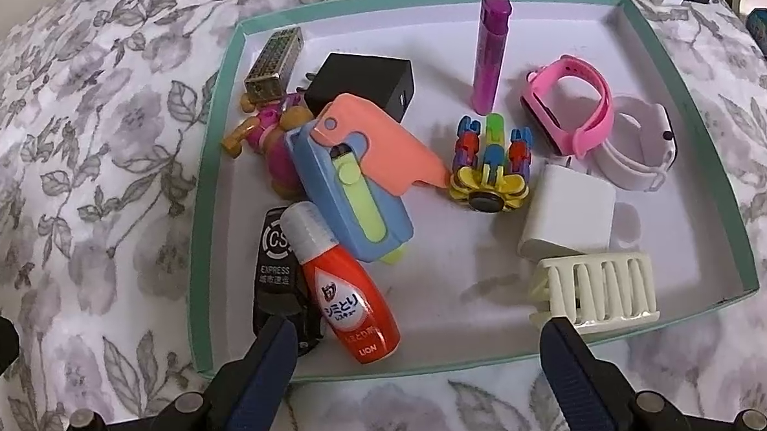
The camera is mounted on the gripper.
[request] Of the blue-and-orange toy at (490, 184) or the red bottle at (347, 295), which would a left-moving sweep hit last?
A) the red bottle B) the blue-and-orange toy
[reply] A
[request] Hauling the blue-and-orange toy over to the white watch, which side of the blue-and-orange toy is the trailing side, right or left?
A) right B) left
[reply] B
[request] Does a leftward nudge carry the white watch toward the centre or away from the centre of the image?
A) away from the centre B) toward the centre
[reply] B
